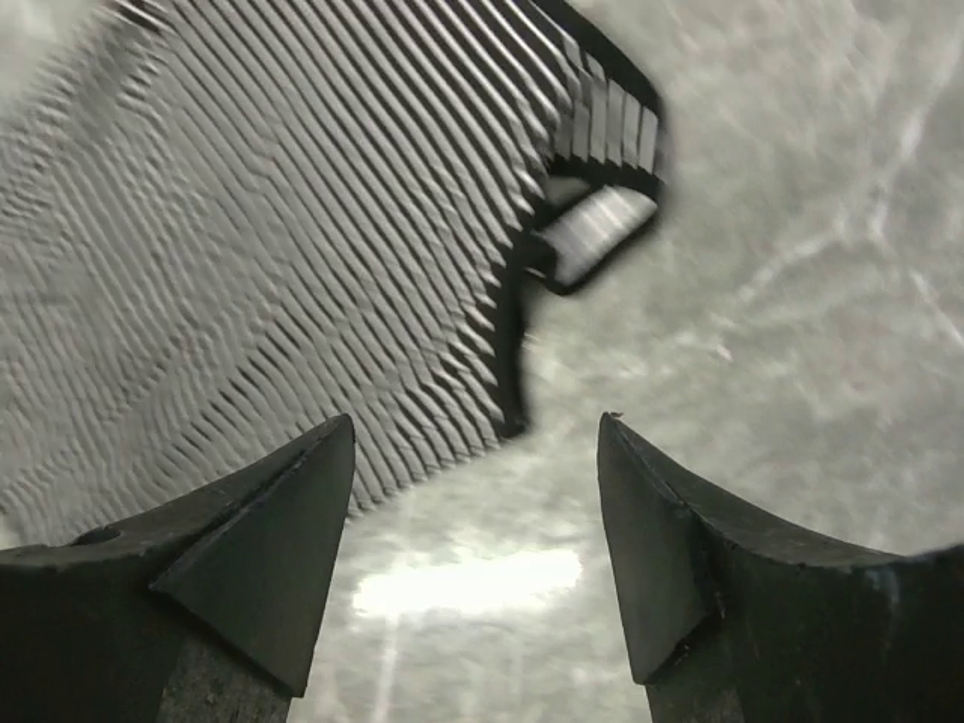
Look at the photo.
Suppose you drive the end effector forward by 5.4 inches. Would you still come up short of the striped cloth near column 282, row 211? -> yep
Give the horizontal offset in the image from the fingertips to the striped cloth. No need to be exact. Write numbers in words. -> left five inches
